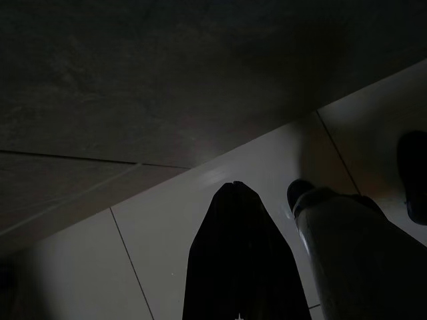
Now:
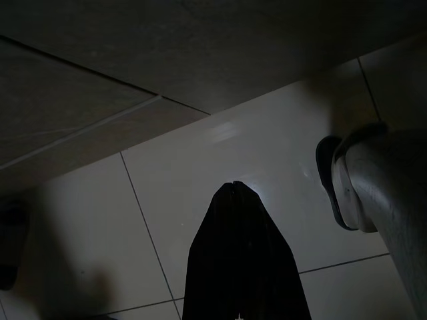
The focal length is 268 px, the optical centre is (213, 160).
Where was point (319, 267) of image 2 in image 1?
hidden
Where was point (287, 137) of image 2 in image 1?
[263, 183]
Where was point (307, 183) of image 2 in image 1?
[286, 225]
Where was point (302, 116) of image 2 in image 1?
[274, 163]
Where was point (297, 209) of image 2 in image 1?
hidden
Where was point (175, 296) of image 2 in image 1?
out of view
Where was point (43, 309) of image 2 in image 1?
out of view
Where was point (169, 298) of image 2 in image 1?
out of view
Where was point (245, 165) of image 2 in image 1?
hidden
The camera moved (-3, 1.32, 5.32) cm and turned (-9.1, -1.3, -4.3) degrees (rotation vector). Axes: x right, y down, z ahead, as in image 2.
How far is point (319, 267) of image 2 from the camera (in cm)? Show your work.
Same point in image 1: hidden, so can't triangulate
Depth by eye ≈ 61.0 cm
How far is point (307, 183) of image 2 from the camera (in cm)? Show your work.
Same point in image 1: (286, 225)
Lens distortion: small
Without the rotation = (286, 225) rotated by (9.1, 1.3, 4.3) degrees = (287, 187)
Disparity in x = 287 − 307 = -20 px
Pixels from centre = 287 − 213 = 74 px
Depth = (focal length × move right − pixels from centre × move ahead) / disparity = (268 × (-3) − 74 × 5.32) / (-20) = (-804 − 393.68) / (-20) = -1197.68 / (-20) = 59.9 cm
